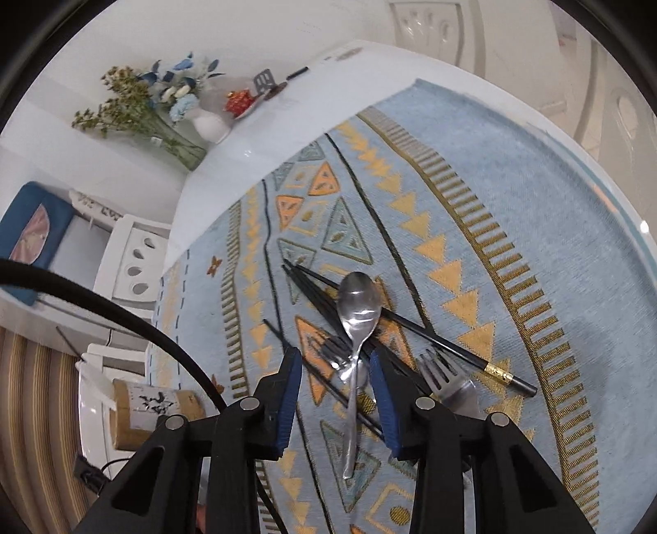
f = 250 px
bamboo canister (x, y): <155, 407>
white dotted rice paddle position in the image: white dotted rice paddle not visible
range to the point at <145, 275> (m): 0.603
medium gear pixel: not in view
